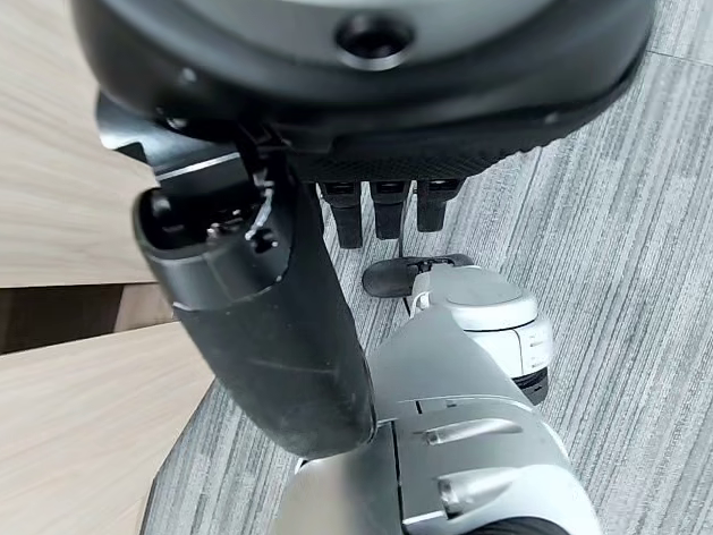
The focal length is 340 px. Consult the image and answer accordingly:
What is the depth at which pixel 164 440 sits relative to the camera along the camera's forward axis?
1.972 ft

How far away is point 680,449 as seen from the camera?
0.511 m

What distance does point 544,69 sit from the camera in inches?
1.77

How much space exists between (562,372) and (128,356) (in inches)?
24.86

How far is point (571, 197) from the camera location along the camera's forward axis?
53.6 centimetres

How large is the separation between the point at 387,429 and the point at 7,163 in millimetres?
390

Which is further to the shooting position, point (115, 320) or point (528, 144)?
point (115, 320)

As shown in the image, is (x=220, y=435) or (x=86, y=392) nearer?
(x=86, y=392)

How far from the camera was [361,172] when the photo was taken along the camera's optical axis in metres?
0.071

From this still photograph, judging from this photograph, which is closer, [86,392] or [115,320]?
[86,392]

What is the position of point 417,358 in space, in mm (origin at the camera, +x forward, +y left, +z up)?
(175, -32, -47)

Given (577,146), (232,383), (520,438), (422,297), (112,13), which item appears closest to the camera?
(112,13)

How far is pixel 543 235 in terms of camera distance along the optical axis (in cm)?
54.3

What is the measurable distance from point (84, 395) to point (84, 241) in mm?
176

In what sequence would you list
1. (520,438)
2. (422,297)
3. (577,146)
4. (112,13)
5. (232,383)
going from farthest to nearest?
(577,146)
(422,297)
(520,438)
(232,383)
(112,13)

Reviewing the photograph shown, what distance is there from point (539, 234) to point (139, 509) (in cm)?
83.4

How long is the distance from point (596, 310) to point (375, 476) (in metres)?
0.564

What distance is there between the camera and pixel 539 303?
1.789 feet

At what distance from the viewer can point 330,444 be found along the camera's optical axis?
9.2 cm

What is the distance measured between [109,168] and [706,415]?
0.886 metres

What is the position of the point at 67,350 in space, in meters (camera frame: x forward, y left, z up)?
(0.349, 0.299, -0.086)

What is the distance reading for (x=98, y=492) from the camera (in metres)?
0.468

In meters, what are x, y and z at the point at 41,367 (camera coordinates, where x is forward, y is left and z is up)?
(0.327, 0.307, -0.098)
